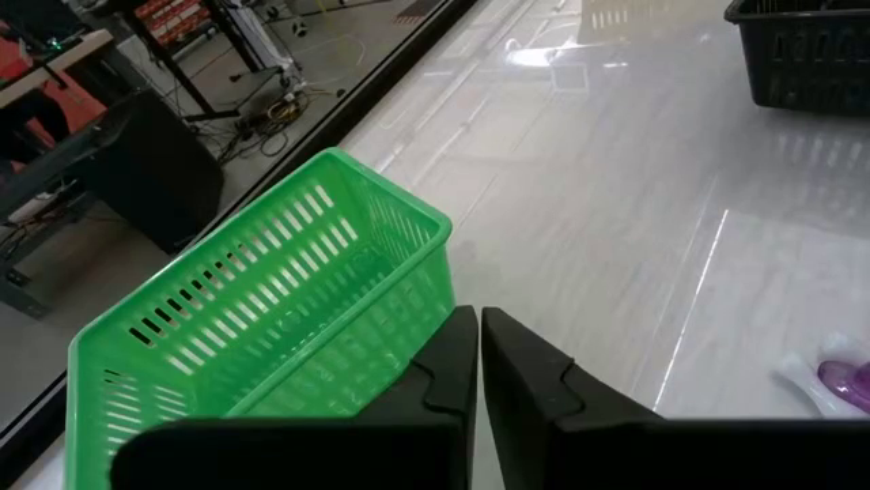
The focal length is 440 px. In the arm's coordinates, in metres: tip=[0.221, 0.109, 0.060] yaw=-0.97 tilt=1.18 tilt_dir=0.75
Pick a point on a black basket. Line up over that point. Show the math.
Black basket: pixel (805, 36)
Spot straight below the gripper: (535, 435)
Gap right in the image ≈ 0.139 m
Gap up in the image ≈ 0.121 m
Image right, in the arm's axes = (cos(yaw), sin(yaw)) = (cos(-0.97), sin(-0.97)) = (0.565, -0.825)
Image up, in the arm's axes = (-sin(yaw), cos(yaw)) = (0.825, 0.565)
Move = gap right × image right + gap up × image up = 0.139 × (0.565, -0.825) + 0.121 × (0.825, 0.565) = (0.178, -0.046) m
New position = tip + move = (0.221, 0.109) + (0.178, -0.046) = (0.399, 0.063) m
Length of the move = √(0.178² + (-0.046)²) = 0.184 m
Lined up already (within 0.02 m)? 0.184 ≥ 0.02, so no
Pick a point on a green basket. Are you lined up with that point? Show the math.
Green basket: pixel (282, 321)
Spot straight below the gripper: (535, 435)
Gap right in the image ≈ -0.127 m
Gap up in the image ≈ 0.081 m
Image right, in the arm's axes = (cos(yaw), sin(yaw)) = (cos(-0.97), sin(-0.97)) = (0.565, -0.825)
Image up, in the arm's axes = (-sin(yaw), cos(yaw)) = (0.825, 0.565)
Move = gap right × image right + gap up × image up = -0.127 × (0.565, -0.825) + 0.081 × (0.825, 0.565) = (-0.005, 0.151) m
New position = tip + move = (0.221, 0.109) + (-0.005, 0.151) = (0.216, 0.260) m
Length of the move = √((-0.005)² + 0.151²) = 0.151 m
Lined up (within 0.02 m)? 0.151 ≥ 0.02, so no
